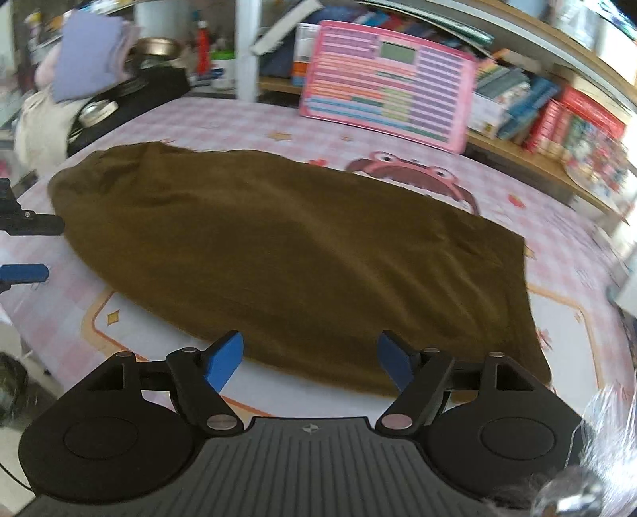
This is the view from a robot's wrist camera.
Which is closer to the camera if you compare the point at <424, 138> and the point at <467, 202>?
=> the point at <467, 202>
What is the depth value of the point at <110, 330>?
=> 7.7 in
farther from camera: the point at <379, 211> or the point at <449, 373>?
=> the point at <379, 211>
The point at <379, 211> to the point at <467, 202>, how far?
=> 6.9 in
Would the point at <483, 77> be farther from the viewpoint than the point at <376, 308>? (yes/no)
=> yes
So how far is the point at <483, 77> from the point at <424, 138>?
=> 8.2 in
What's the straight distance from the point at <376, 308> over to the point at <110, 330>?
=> 8.4 in
